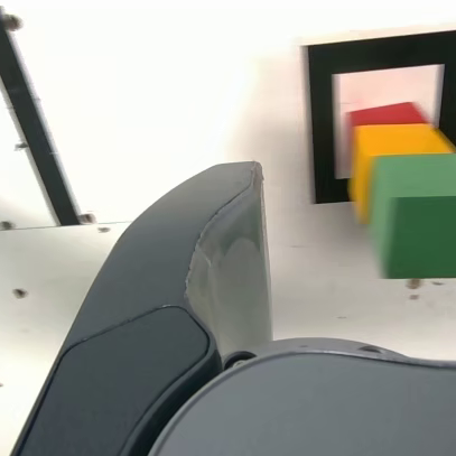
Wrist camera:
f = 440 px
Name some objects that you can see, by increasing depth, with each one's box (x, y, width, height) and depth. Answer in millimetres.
- yellow cube: [348, 123, 107, 100], 216 mm
- red cube: [346, 102, 82, 64], 259 mm

